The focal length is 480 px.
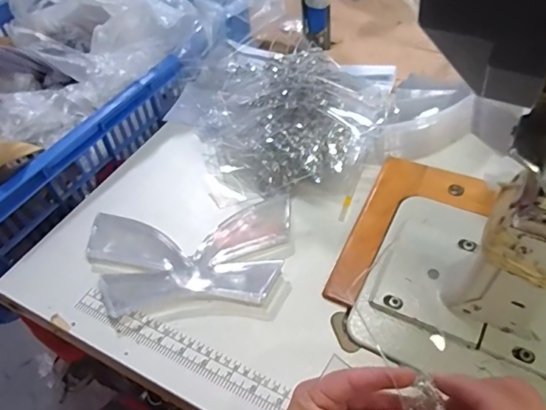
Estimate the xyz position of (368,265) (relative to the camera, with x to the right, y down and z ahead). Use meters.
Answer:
(0.096, 0.061, 0.481)

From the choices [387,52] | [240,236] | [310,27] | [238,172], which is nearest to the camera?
[240,236]

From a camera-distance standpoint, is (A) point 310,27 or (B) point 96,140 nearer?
(B) point 96,140

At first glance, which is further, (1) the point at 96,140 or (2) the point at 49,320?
(1) the point at 96,140

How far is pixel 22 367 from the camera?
4.116ft

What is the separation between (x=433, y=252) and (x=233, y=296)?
201mm

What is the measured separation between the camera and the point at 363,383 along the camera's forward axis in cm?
31.9

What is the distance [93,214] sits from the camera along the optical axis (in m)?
0.552

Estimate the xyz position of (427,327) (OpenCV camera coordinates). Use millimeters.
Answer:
(139, 110, 429)

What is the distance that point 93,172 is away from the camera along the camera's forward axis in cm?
64.3

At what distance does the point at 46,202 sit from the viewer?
599mm

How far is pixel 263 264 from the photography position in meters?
0.498

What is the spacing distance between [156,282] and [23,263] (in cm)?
16.5

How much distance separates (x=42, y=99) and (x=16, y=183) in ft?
0.563

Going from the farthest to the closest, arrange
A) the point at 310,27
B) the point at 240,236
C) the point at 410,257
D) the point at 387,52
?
1. the point at 387,52
2. the point at 310,27
3. the point at 240,236
4. the point at 410,257

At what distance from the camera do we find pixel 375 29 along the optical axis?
2.753 ft

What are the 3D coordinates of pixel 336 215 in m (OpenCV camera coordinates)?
(0.071, 0.012, 0.539)

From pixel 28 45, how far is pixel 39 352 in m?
0.848

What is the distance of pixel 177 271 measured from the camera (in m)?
0.490

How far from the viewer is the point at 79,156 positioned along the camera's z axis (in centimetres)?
61.8

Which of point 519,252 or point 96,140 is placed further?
point 96,140

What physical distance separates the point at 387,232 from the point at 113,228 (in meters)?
0.303

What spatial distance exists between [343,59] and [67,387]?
854mm
